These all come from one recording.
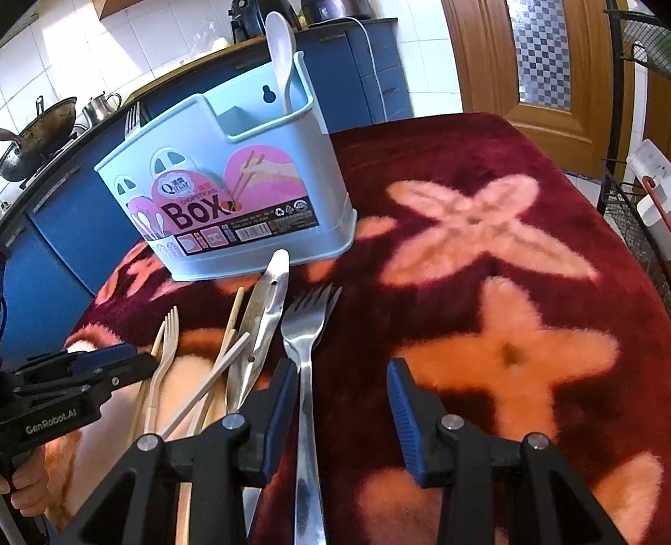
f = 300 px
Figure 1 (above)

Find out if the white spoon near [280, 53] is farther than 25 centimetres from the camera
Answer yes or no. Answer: No
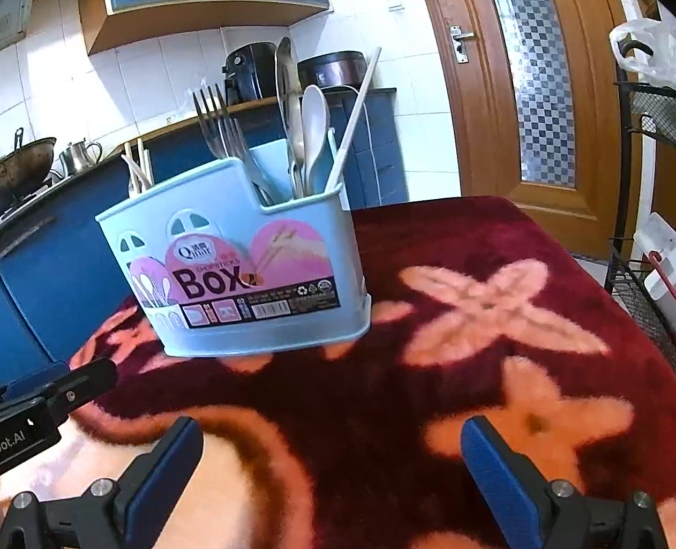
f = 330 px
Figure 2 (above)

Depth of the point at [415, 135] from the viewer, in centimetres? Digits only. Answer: 147.2
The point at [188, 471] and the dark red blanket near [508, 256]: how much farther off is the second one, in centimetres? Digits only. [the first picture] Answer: 10.2
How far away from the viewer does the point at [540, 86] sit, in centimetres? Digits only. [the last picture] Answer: 99.1
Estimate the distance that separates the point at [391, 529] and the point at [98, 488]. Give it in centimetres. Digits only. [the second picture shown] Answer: 10.8
